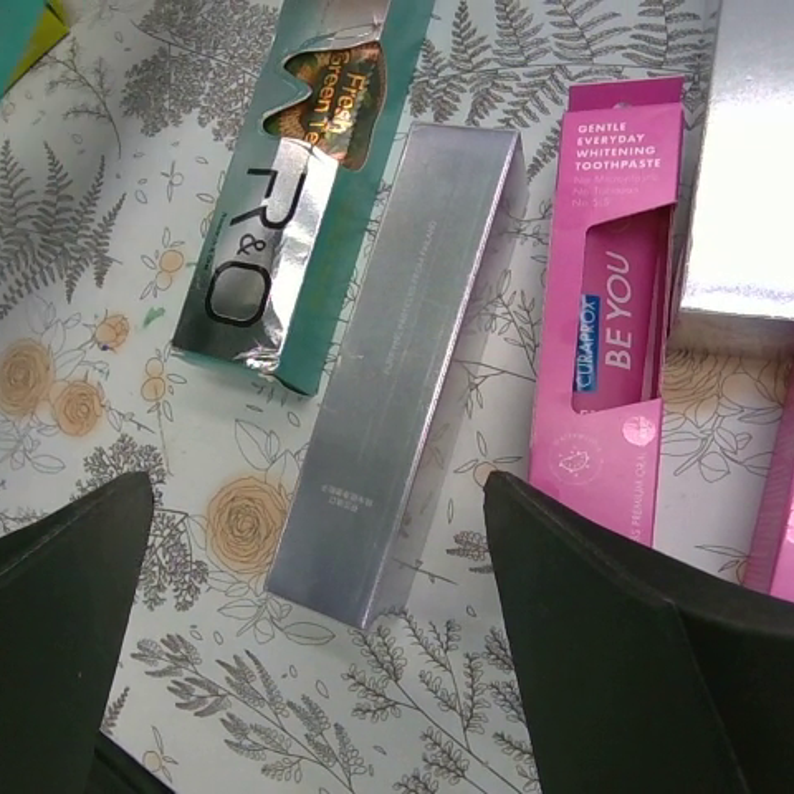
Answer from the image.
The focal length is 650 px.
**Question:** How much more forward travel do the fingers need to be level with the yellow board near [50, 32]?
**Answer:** 0.298 m

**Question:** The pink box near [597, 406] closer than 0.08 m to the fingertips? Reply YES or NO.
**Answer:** NO

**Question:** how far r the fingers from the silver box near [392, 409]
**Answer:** 0.066 m

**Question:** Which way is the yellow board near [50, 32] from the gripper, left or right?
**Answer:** Left

